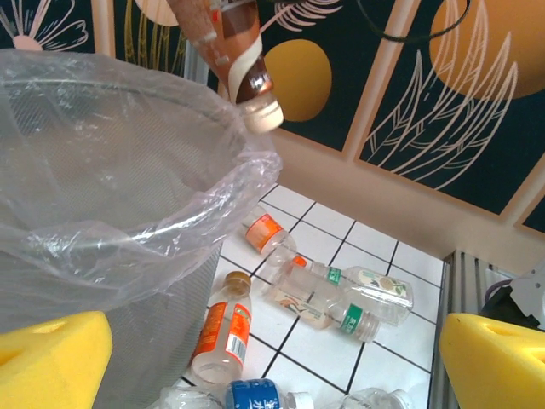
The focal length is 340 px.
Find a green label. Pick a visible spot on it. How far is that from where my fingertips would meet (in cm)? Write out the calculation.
Where the fingertips would meet: at (275, 329), depth ≈ 9.4 cm
Green label: at (354, 313), depth ≈ 47.5 cm
Ahead = object depth − fingertip depth = 47.5 − 9.4 = 38.1 cm
Right of the fingertips ≈ 11.7 cm
Down from the fingertips ≈ 11.7 cm
Total distance = √(ahead² + right² + down²) = √(38.1² + 11.7² + 11.7²) = 41.5 cm
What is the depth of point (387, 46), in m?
0.65
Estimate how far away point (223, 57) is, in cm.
24.1
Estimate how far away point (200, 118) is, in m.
0.36
